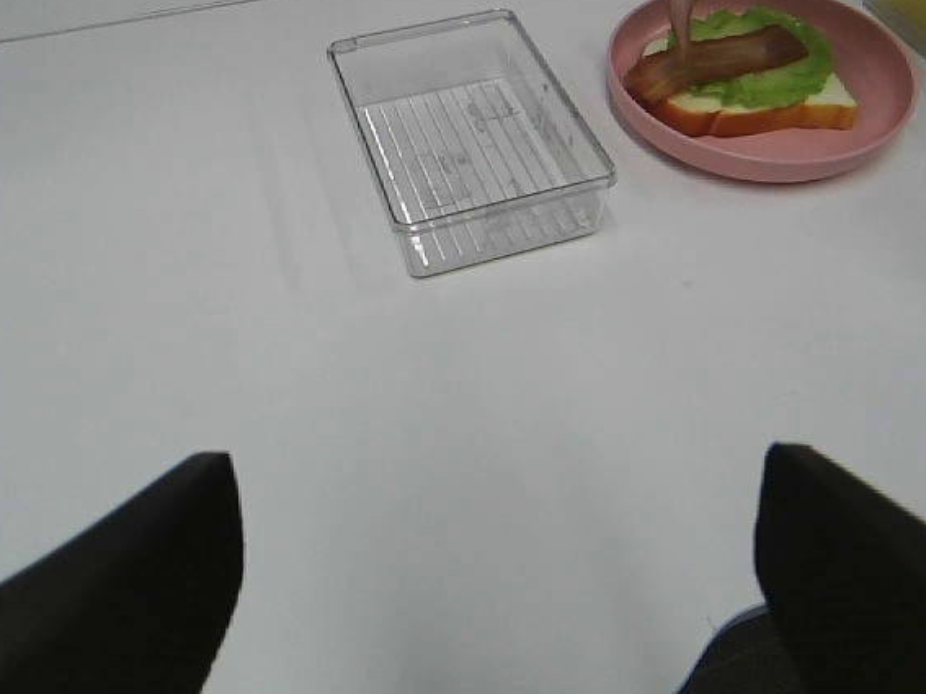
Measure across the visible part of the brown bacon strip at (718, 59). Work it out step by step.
Real span: about 12.3 cm
Endpoints: (626, 87), (794, 36)
Span in pixels = sqrt((794 - 626)^2 + (87 - 36)^2) = 176 px
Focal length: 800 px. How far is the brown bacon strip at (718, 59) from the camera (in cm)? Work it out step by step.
Distance = focal length * real span / span in pixels = 800 * 12.3 / 176 = 55.9 cm
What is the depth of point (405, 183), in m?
0.527
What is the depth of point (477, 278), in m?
0.474
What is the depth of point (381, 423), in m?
0.410
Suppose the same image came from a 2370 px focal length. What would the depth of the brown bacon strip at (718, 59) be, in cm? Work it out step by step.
Distance = focal length * real span / span in pixels = 2370 * 12.3 / 176 = 165.6 cm
